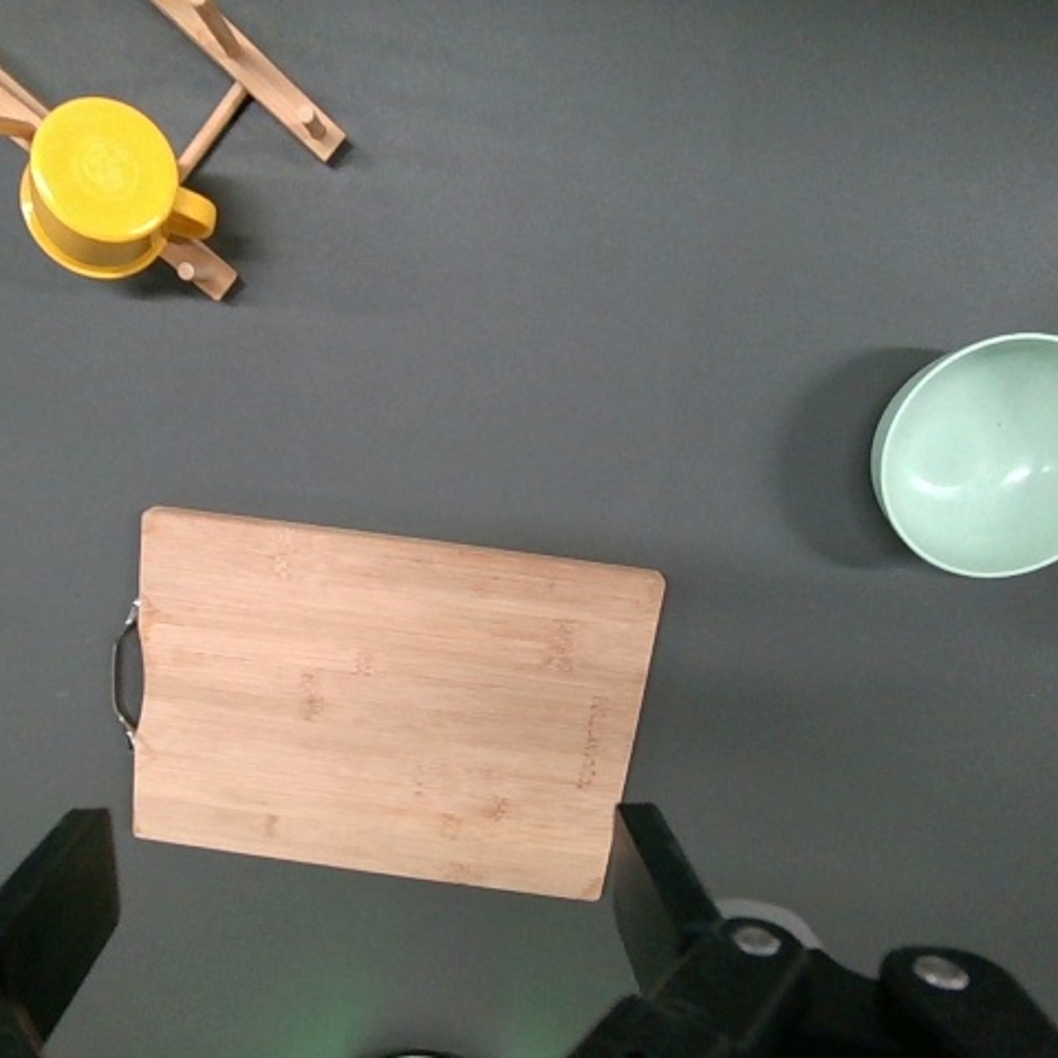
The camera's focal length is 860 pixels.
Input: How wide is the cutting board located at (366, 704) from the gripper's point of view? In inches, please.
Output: 12.9in
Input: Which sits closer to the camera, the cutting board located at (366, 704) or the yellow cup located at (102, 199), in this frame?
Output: The yellow cup
